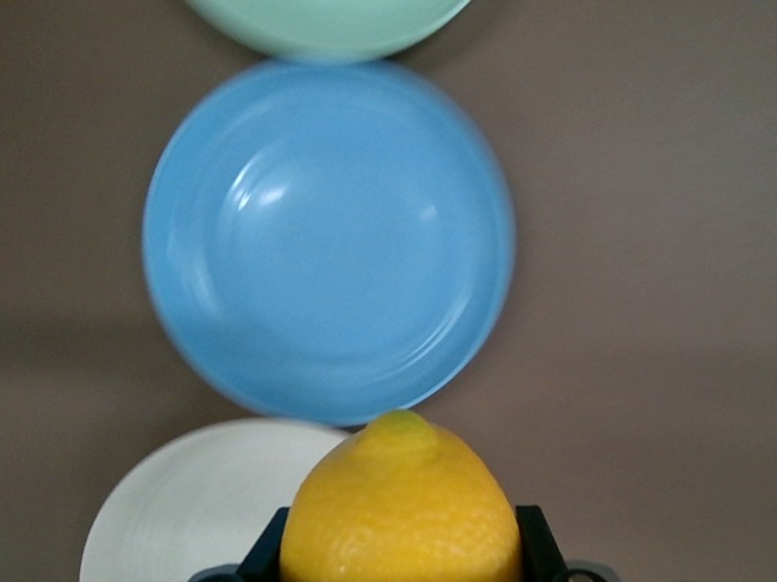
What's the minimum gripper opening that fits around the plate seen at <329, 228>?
Roughly 19.9 cm.
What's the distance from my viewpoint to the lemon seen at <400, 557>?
Roughly 11.2 cm.
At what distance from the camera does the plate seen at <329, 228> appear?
Roughly 30.5 cm.
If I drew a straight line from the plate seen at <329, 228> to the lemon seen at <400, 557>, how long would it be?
Roughly 22.8 cm.
